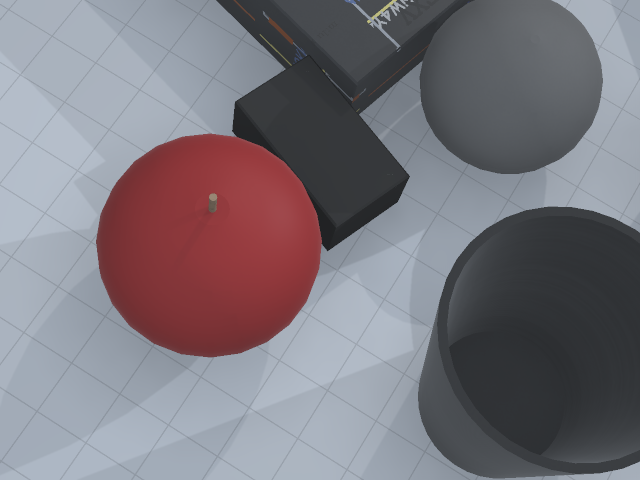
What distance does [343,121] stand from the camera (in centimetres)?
43.9

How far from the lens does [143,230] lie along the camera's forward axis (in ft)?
1.233

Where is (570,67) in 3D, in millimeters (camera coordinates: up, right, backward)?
(61, 88, -415)

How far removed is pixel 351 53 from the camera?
1.436ft

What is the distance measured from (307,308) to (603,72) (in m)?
0.163

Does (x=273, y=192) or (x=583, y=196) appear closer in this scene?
(x=273, y=192)

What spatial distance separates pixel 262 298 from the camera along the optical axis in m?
0.380

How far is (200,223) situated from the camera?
373 millimetres

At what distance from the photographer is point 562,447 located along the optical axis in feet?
1.361

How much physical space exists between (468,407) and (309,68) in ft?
0.531

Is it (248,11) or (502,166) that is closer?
(502,166)

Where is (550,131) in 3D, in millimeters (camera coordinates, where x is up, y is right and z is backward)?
(39, 82, -419)

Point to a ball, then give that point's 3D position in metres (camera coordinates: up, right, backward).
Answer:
(511,84), at (0.054, 0.067, -0.411)

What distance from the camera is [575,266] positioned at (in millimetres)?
388

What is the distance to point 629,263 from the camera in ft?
1.219

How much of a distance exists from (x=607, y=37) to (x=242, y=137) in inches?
6.41

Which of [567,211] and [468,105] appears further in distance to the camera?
[468,105]

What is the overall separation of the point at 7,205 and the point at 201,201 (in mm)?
104
